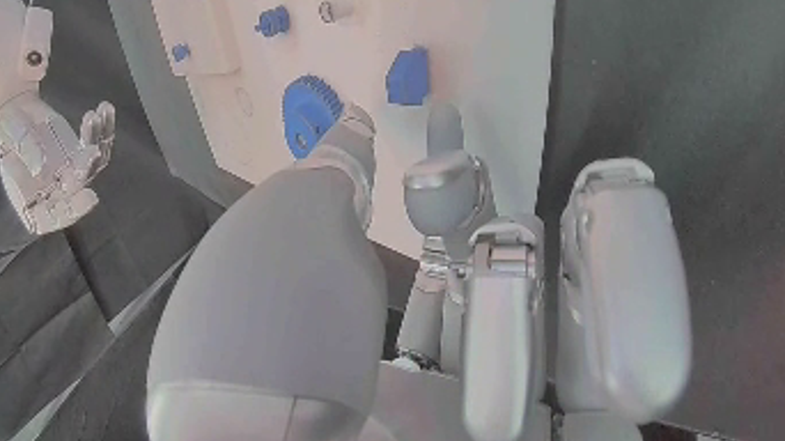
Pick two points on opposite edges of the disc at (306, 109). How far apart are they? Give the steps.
Physical span ≈ 4.4 cm
Edges: (284, 137), (326, 85)
Apparent span = sqrt((326 - 284)^2 + (137 - 85)^2) = 67 px
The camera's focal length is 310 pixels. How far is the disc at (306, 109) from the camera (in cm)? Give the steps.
Depth = focal length * physical span / apparent span = 310 * 4.4 / 67 = 20.4 cm
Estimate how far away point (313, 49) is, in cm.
18.3
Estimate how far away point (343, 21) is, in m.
0.160
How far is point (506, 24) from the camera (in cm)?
11.3
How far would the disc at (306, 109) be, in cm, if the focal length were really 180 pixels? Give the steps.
Depth = focal length * physical span / apparent span = 180 * 4.4 / 67 = 11.8 cm
